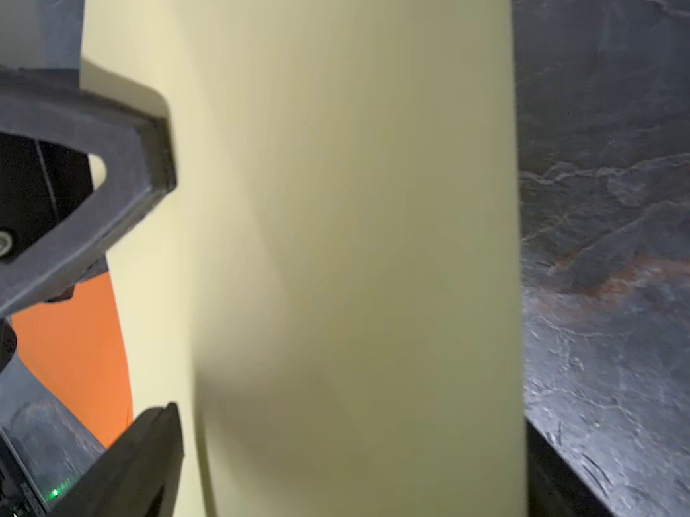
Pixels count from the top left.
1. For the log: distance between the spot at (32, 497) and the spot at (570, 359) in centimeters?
50.9cm.
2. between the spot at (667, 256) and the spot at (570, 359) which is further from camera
The spot at (570, 359).
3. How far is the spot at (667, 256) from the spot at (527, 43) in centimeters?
7.1cm.
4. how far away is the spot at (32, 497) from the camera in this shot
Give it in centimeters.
44.6cm.
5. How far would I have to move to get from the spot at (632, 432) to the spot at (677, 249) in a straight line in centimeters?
5.5cm.
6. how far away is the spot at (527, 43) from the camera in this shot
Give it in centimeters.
13.7cm.
